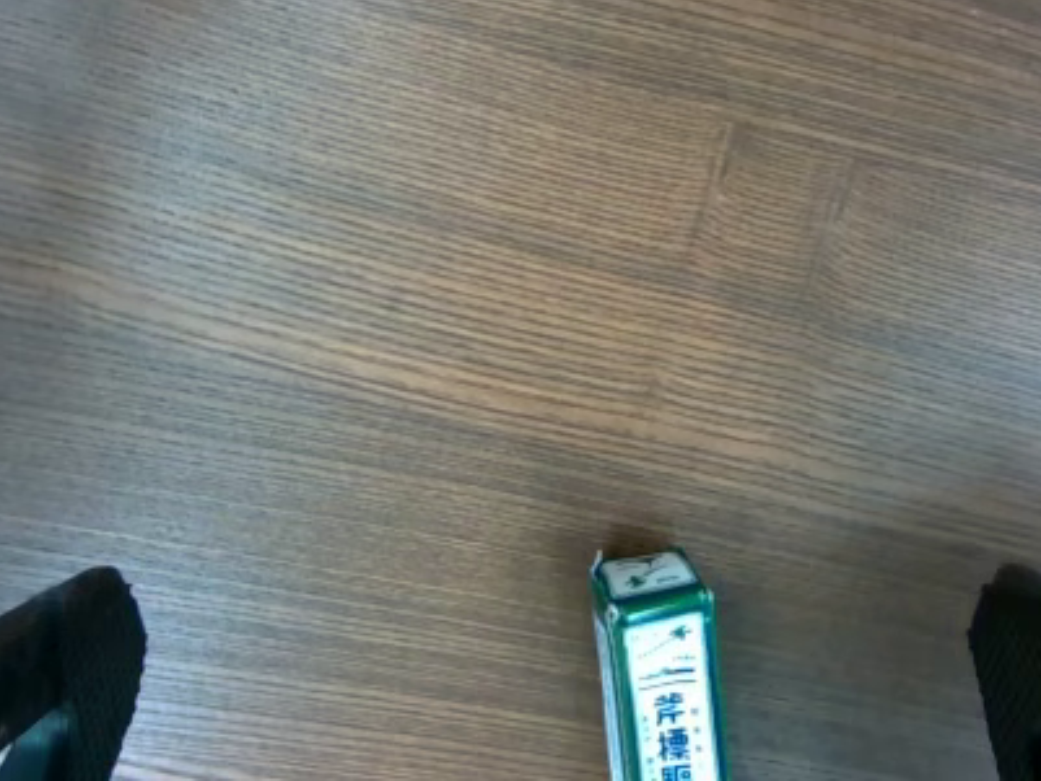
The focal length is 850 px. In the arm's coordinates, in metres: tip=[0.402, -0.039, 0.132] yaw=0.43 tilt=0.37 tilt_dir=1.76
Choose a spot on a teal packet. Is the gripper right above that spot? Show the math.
Teal packet: pixel (655, 603)
Where the gripper would land: (510, 385)
Gap right in the picture ~ 0.037 m
Gap up in the picture ~ -0.054 m
Picture right, in the arm's axes = (cos(yaw), sin(yaw)) = (cos(0.43), sin(0.43)) = (0.909, 0.417)
Picture up, in the arm's axes = (-sin(yaw), cos(yaw)) = (-0.417, 0.909)
Move = gap right * picture right + gap up * picture up = 0.037 * (0.909, 0.417) + (-0.054) * (-0.417, 0.909) = (0.056, -0.034) m
New position = tip + move = (0.402, -0.039) + (0.056, -0.034) = (0.458, -0.073) m
Distance to move = sqrt(0.056**2 + (-0.034)**2) = 0.066 m
Lined up (within 0.02 m)? 0.066 >= 0.02, so no
